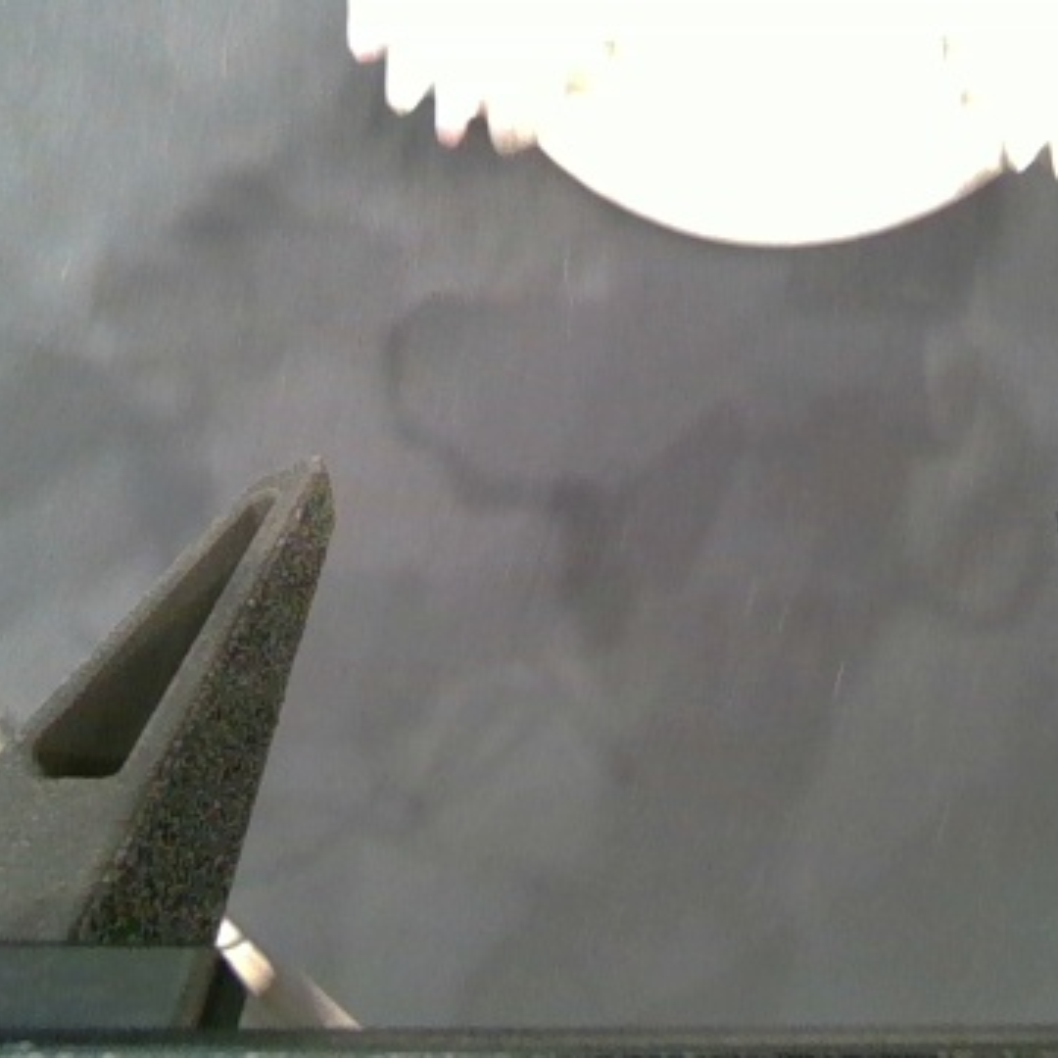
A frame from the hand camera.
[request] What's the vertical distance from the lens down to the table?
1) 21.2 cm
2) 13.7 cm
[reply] 1
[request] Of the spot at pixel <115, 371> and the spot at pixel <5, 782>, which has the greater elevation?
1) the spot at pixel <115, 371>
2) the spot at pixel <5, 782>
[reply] 2
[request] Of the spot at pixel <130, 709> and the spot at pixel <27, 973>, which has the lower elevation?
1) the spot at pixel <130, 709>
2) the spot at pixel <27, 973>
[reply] 1
